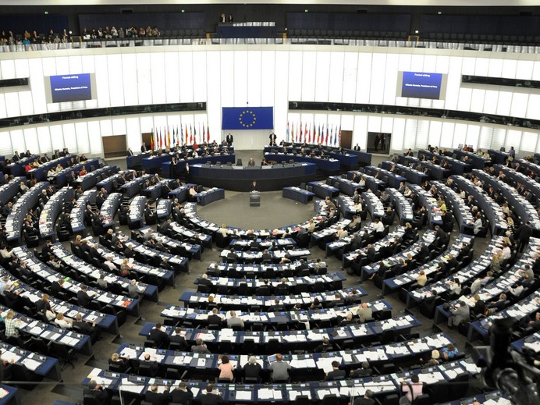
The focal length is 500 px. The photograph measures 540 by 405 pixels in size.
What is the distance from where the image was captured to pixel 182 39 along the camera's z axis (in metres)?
37.7

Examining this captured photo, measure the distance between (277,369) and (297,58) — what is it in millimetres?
30320

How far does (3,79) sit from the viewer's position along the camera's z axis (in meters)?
33.2

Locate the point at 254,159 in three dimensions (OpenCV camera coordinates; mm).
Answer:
(-1203, -3219, 37484)

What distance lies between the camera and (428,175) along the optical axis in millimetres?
31112

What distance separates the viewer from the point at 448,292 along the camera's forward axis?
55.5 ft

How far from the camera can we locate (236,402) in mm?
11417

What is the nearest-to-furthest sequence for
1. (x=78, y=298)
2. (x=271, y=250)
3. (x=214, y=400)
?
(x=214, y=400) < (x=78, y=298) < (x=271, y=250)

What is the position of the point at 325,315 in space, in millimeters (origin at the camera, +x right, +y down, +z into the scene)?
(1725, 3501, 15512)

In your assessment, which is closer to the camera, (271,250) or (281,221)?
(271,250)

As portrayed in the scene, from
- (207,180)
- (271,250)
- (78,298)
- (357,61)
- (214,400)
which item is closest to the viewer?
(214,400)

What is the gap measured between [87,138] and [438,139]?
86.9 ft

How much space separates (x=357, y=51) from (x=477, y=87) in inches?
354

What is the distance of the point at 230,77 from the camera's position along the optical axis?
39042 mm

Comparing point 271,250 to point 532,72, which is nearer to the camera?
point 271,250

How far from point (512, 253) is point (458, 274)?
11.7 feet

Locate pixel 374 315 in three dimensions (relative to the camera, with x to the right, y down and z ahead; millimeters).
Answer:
(3331, 3593, 15948)

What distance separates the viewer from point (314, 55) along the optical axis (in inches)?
1516

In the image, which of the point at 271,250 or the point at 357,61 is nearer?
the point at 271,250

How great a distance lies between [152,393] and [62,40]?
31831mm

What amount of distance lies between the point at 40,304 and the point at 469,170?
2675 cm

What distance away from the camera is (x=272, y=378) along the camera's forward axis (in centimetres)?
1279

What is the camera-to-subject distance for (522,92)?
3395 cm
